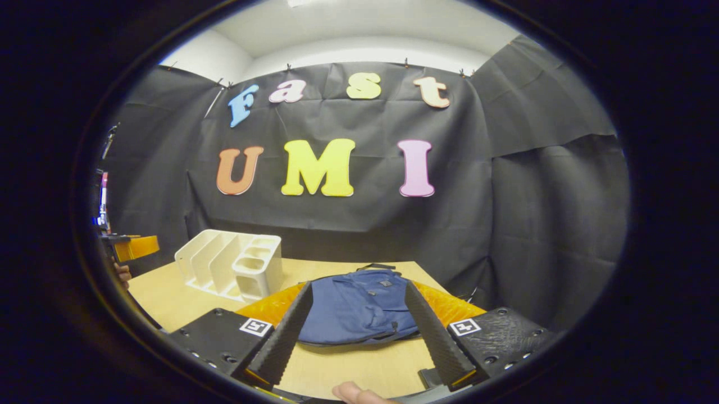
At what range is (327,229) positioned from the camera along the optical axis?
2.691 feet

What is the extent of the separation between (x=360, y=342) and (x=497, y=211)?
2.591 feet

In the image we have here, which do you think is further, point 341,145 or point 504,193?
point 341,145

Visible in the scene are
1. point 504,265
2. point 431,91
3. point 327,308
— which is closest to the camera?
point 327,308

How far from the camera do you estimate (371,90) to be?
0.787 m

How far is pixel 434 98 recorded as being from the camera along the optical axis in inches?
28.72

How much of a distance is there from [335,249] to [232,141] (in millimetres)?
930

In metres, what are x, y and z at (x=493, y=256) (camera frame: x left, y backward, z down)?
(-0.639, -0.664, 0.199)

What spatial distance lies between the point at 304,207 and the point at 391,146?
1.684ft

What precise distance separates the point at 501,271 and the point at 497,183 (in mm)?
446

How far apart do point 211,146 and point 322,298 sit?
3.934 feet

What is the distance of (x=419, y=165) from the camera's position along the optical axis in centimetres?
74.3

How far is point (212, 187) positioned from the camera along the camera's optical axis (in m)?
0.815

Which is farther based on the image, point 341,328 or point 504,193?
point 504,193

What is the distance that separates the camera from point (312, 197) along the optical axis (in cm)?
82.5

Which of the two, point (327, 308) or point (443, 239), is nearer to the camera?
point (327, 308)

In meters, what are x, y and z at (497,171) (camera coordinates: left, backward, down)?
(-0.633, -0.616, -0.241)

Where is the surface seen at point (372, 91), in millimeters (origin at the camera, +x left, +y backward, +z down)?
(-90, -788, -798)

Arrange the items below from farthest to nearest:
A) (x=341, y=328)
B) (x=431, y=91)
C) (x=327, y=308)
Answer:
(x=431, y=91), (x=327, y=308), (x=341, y=328)

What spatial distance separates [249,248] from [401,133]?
83.6 centimetres

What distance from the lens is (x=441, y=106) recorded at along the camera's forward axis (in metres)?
0.727

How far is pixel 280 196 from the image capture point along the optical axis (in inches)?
32.68

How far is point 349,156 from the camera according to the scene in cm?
80.0
